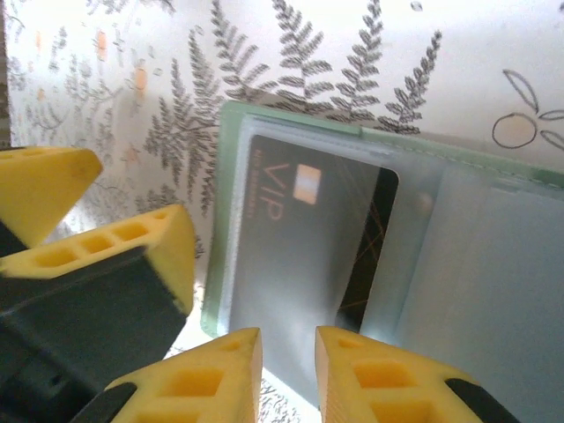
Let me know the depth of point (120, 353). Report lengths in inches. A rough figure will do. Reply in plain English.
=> In camera coordinates, point (120, 353) has a depth of 4 inches.
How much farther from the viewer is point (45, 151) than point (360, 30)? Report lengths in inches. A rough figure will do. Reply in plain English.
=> The distance from the camera to point (45, 151) exceeds that to point (360, 30) by 3 inches.
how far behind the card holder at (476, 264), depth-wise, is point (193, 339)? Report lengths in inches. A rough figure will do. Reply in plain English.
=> Depth-wise, point (193, 339) exceeds the card holder at (476, 264) by 4 inches.
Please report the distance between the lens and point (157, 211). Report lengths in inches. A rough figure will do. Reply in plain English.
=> The z-distance from the camera to point (157, 211) is 5 inches.
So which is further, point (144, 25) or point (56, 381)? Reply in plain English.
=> Comparing point (144, 25) with point (56, 381), the object at greater depth is point (144, 25).
